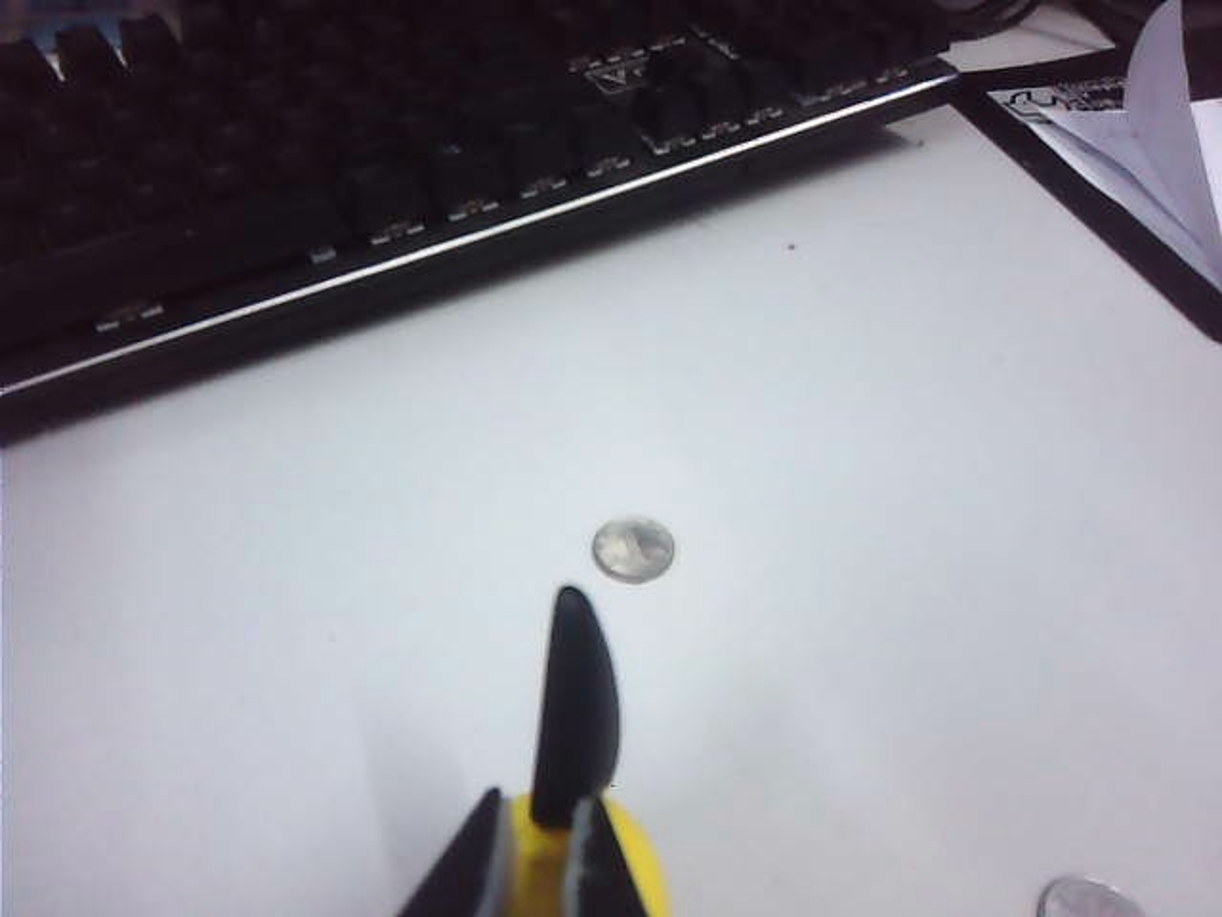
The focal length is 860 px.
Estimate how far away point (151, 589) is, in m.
0.18
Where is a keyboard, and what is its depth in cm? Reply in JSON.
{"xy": [235, 180], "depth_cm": 22.8}
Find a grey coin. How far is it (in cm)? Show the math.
Position in the image: (634, 545)
Edge pixels: (592, 550), (673, 550)
Size in the image = 673 − 592 = 81 px
Physical size ≈ 1.8 cm
Depth = focal length × physical size / size in the image = 860 × 1.8 / 81 = 19.1 cm
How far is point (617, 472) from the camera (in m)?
0.22
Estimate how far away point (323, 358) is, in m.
0.24
